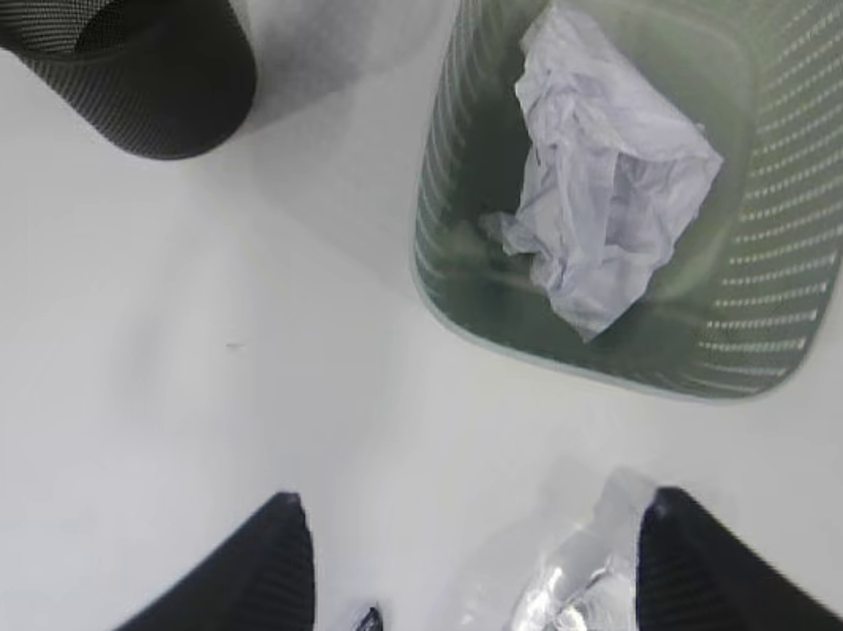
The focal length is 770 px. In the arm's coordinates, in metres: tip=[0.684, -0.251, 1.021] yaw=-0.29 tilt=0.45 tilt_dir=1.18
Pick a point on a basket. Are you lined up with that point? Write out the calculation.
Basket: at (812, 239)
Where the gripper would land: (438, 418)
Offset right in the image ≈ 0.142 m
Offset up in the image ≈ 0.070 m
Image right, in the arm's axes = (cos(yaw), sin(yaw)) = (cos(-0.29), sin(-0.29)) = (0.958, -0.286)
Image up, in the arm's axes = (-sin(yaw), cos(yaw)) = (0.286, 0.958)
Move = offset right × image right + offset up × image up = 0.142 × (0.958, -0.286) + 0.070 × (0.286, 0.958) = (0.156, 0.026) m
New position = tip + move = (0.684, -0.251) + (0.156, 0.026) = (0.840, -0.225) m
Length of the move = √(0.156² + 0.026²) = 0.158 m
Lined up (within 0.02 m)? 0.158 ≥ 0.02, so no
